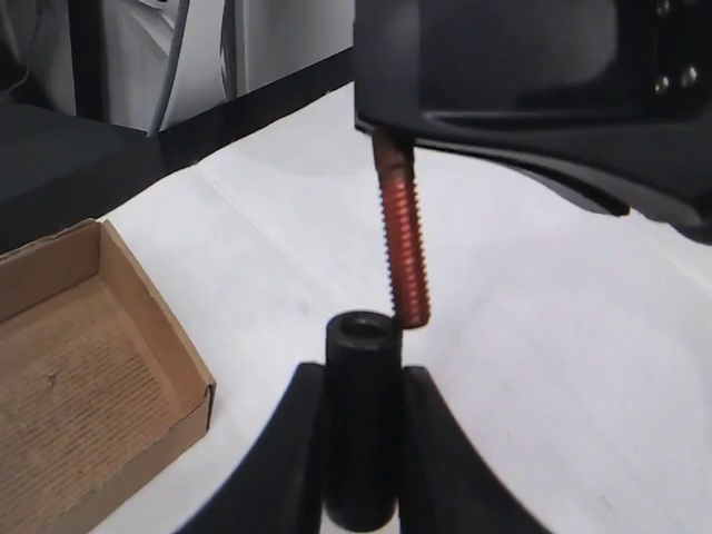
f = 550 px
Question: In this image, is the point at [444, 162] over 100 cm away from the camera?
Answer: No

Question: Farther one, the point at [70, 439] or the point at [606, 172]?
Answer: The point at [70, 439]

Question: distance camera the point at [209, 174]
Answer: Approx. 43.3 cm

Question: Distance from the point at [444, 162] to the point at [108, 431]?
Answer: Approx. 33.5 cm

